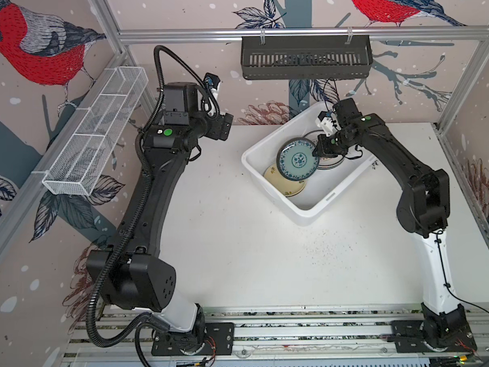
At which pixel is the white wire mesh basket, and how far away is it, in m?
(81, 163), 0.725 m
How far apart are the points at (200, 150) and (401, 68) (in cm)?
79.8
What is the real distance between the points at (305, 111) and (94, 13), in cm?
72.3
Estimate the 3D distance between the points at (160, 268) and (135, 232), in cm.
6.6
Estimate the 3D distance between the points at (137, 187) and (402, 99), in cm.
103.8
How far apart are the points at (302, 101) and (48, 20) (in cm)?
80.6
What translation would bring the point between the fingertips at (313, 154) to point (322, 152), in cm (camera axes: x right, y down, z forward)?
1.9, -0.8, -11.2
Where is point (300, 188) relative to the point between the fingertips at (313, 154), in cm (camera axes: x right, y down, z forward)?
-4.0, 11.6, 3.6
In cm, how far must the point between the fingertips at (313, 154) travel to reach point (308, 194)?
14.3
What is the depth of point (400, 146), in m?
0.67
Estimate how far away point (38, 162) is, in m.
0.66
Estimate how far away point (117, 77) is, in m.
0.92
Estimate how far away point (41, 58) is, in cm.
70.3
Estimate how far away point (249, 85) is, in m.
1.13
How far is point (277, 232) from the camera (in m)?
0.94
